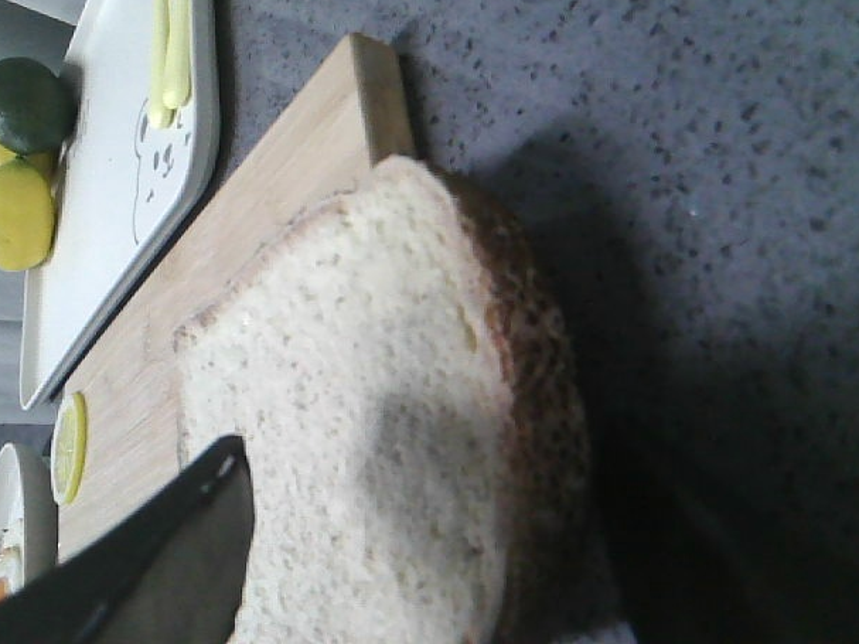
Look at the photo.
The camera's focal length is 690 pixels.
Q1. how far to strafe and how far to raise or lower to aim at the cutting board at <346, 121>
Use millimetres. Roughly is fine. Format: JSON Count right and down as positive.
A1. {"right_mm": -24, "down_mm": -47}

Q2. Tell me how far the end effector's fingertips are from the bread. Use millimetres. Roughly is fine. Format: JSON
A2. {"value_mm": 28}

Q3. How far is the fingertip position from the tray at <135, 177>, in millimetres? Roughly is fine. Format: JSON
A3. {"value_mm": 350}

Q4. remaining end effector advance to the cutting board at <346, 121>, in millimetres? Roughly is fine. Format: JSON
A4. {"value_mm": 98}

